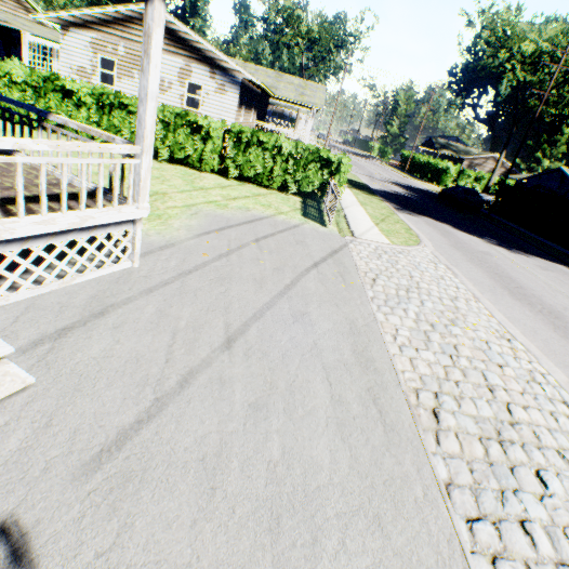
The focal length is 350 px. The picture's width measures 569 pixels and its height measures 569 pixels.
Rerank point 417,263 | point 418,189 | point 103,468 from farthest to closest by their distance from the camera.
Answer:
point 418,189, point 417,263, point 103,468

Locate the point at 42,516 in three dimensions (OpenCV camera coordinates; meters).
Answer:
(-1.76, 1.69, 2.78)

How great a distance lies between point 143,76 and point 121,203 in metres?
2.07

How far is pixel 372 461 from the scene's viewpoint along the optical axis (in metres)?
3.79

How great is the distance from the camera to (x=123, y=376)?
409 centimetres

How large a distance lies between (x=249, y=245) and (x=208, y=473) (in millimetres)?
5960

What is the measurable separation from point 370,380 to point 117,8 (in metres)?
23.4

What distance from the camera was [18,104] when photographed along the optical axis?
650 centimetres

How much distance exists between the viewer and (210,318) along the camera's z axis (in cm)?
546

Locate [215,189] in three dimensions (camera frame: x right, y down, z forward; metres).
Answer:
(-2.50, -3.54, 12.81)

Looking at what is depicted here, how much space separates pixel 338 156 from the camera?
14305 mm

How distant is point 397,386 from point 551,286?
10769 millimetres

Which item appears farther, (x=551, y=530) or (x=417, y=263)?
(x=417, y=263)

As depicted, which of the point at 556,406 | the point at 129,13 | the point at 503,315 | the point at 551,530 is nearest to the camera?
the point at 551,530

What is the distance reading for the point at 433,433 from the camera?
4.32m

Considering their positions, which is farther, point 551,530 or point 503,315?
point 503,315

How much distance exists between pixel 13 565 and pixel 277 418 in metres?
2.30

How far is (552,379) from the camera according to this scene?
6.08m

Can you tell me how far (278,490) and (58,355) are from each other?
286cm

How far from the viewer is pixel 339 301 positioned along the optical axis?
23.0 feet

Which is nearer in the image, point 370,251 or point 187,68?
point 370,251

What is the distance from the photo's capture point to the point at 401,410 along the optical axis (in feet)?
15.0

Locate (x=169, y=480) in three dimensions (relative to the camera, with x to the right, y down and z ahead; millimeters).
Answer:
(-981, 1687, 3184)
